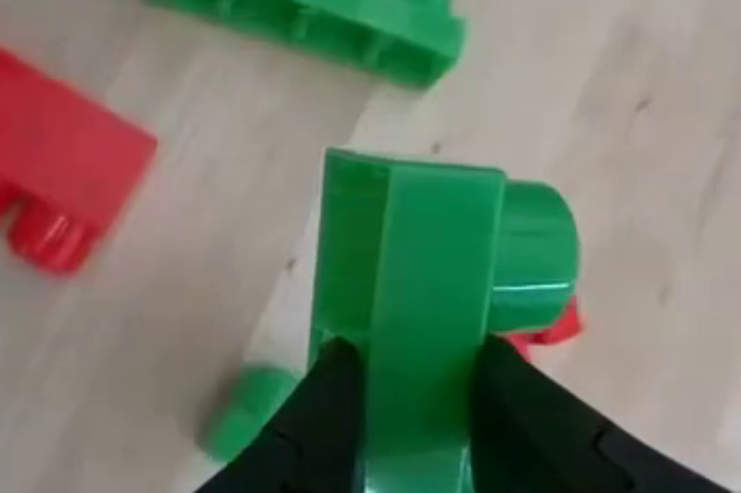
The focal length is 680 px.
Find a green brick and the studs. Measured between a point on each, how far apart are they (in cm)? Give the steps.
Green brick: at (406, 298), depth ≈ 9.4 cm
Studs: at (531, 254), depth ≈ 10.5 cm
Gap in the image plane ≈ 2.1 cm
Depth gap = 10.5 − 9.4 = 1.1 cm
Total distance = √(gap in the image plane² + depth gap²) = √(2.1² + 1.1²) = 2.4 cm
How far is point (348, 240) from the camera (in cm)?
10.6
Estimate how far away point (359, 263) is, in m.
0.100
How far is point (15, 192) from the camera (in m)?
0.225
